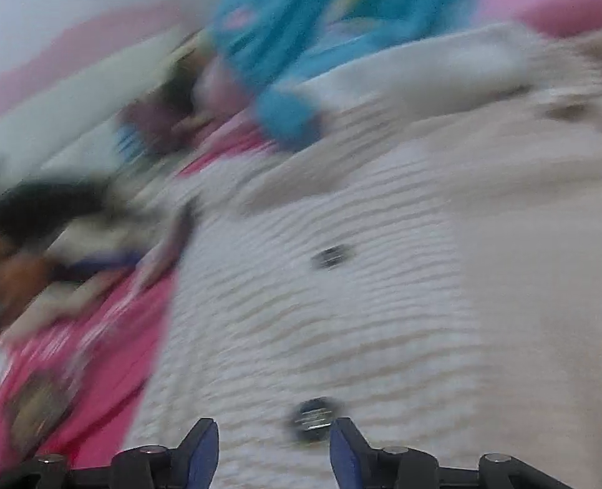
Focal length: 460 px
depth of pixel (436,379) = 0.213m
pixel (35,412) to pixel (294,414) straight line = 0.322m
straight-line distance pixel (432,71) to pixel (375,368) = 0.408m
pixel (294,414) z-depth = 0.234m
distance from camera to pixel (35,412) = 0.395m
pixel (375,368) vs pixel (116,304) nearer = pixel (375,368)
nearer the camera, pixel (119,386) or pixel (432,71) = pixel (119,386)
